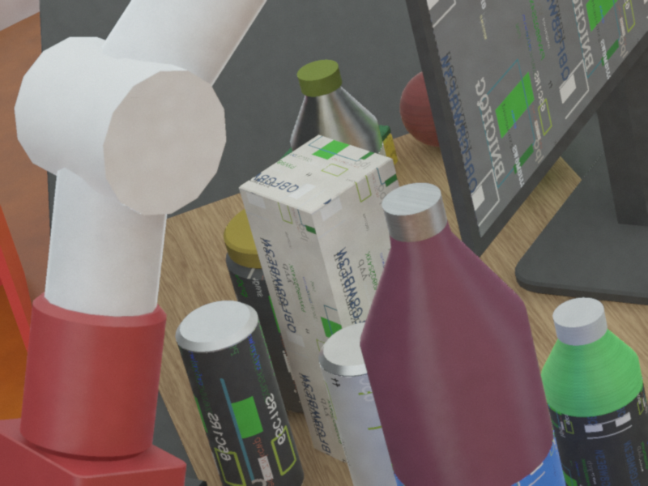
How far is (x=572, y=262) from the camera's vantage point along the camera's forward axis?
5.272 feet

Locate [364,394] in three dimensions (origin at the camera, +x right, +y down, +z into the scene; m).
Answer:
(0.024, 0.090, 1.339)

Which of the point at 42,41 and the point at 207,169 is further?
the point at 42,41

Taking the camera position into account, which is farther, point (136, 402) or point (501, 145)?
point (501, 145)

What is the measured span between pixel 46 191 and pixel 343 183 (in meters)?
2.277

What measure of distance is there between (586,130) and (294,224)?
477 millimetres

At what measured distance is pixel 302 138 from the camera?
1.609 meters

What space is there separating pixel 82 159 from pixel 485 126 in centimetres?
57.1

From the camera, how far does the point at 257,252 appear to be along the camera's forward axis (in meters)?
1.473

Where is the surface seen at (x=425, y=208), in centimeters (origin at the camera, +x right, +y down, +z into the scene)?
(5.0, -1.7, 111.8)

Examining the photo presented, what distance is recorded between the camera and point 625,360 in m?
1.331

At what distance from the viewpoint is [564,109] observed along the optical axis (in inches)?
57.73

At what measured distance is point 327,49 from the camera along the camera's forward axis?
2.017 meters

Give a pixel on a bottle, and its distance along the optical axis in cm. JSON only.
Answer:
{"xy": [595, 400], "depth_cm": 132.3}

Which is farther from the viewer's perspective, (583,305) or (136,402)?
(583,305)

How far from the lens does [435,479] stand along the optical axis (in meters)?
1.169

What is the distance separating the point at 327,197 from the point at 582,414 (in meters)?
0.200

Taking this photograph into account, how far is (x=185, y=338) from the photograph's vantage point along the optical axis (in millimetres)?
1401
